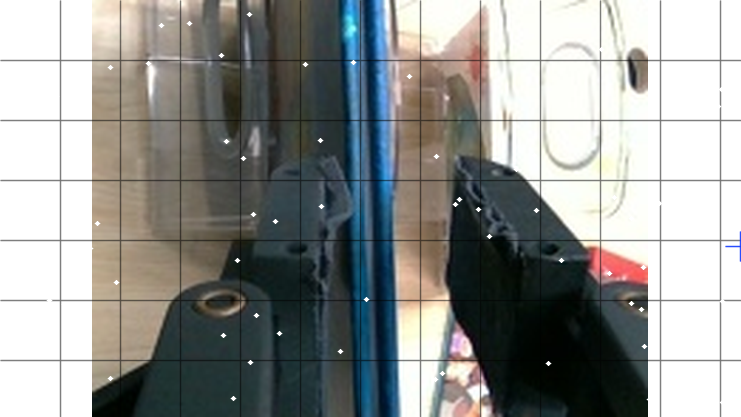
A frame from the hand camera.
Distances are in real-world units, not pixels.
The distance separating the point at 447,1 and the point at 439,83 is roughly 5.9 cm.
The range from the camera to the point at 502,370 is 8.8 cm.
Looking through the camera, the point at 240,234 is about 38.2 cm away.
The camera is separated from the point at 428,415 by 46.9 cm.
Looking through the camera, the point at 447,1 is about 39.3 cm away.
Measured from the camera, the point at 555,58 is 41.1 cm away.
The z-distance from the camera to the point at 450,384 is 47.4 cm.
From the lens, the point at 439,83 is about 43.1 cm away.
